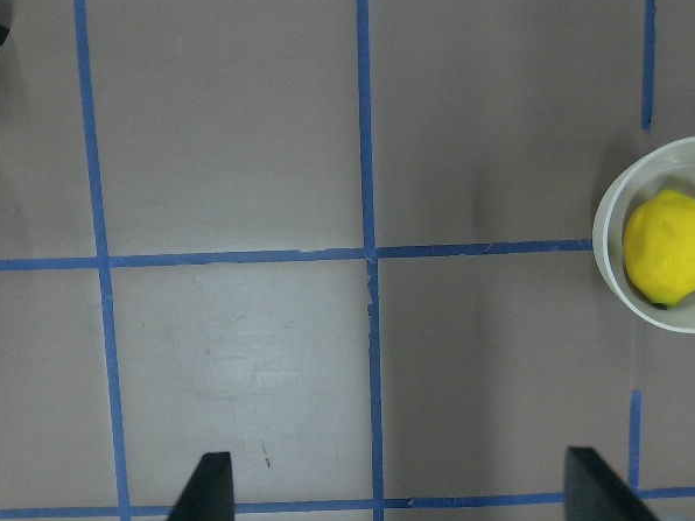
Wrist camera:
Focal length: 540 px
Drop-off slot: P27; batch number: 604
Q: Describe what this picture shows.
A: A light grey surface is divided into a grid by blue tape, with a white round container holding a lumpy yellow object at the right and dark gripper fingers at the bottom edge.
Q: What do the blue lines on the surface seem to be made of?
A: They seem to be made of adhesive tape.
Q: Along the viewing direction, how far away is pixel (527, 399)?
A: 19.6 inches.
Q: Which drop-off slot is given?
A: The drop-off slot is P27.
